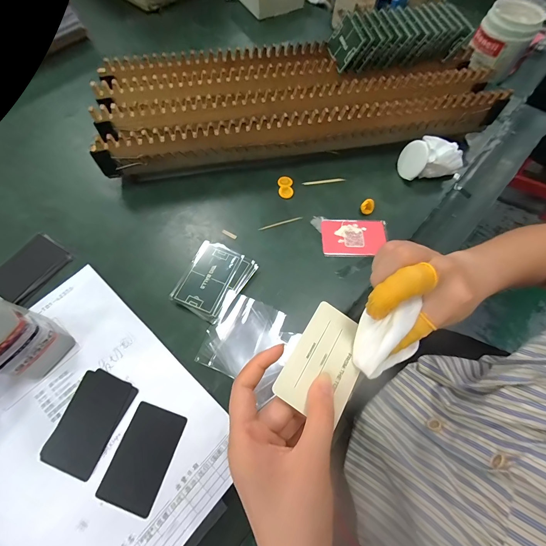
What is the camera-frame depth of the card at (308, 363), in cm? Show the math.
Opposite edges: (353, 320), (300, 413)
Physical size parallel to the image plane: about 8.4 cm
Size in the image = sqrt((353 - 300)^2 + (413 - 320)^2) = 107 px
Focal length: about 280 px
Distance from the camera = focal length * physical size / size in the image = 280 * 8.4 / 107 = 22.0 cm
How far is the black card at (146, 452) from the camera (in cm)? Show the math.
Opposite edges: (164, 408), (119, 508)
Physical size parallel to the image plane: about 10.5 cm
Size in the image = sqrt((164 - 119)^2 + (508 - 408)^2) = 110 px
Distance from the camera = focal length * physical size / size in the image = 280 * 10.5 / 110 = 26.7 cm
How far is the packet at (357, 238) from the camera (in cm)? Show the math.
Opposite edges: (321, 237), (386, 238)
Physical size parallel to the image plane: about 9.0 cm
Size in the image = sqrt((386 - 321)^2 + (238 - 237)^2) = 65 px
Distance from the camera = focal length * physical size / size in the image = 280 * 9.0 / 65 = 38.8 cm
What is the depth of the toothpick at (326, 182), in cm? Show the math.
Opposite edges: (301, 184), (345, 179)
Physical size parallel to the image plane: about 6.6 cm
Size in the image = sqrt((345 - 301)^2 + (184 - 179)^2) = 44 px
Distance from the camera = focal length * physical size / size in the image = 280 * 6.6 / 44 = 42.0 cm
